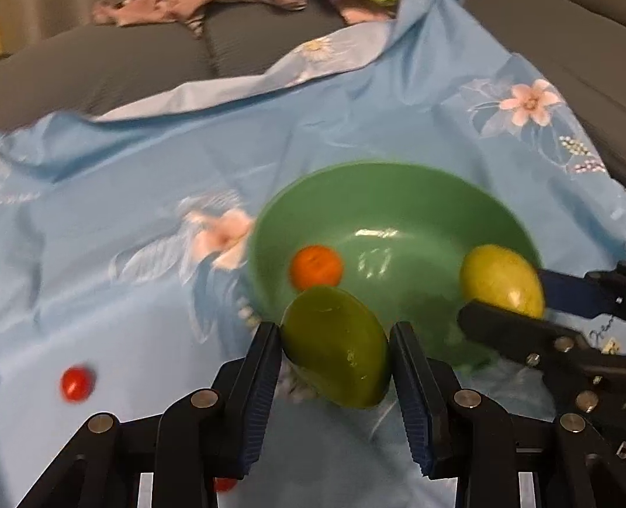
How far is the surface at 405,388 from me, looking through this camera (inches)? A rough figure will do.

Roughly 4 in.

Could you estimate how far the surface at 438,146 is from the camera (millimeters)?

That's 492 mm.

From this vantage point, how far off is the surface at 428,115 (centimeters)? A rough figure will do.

57 cm or so.

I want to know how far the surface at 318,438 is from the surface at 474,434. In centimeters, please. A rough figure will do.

Roughly 15 cm in a straight line.

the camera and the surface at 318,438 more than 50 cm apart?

No.

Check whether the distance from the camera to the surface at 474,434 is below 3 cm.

No.

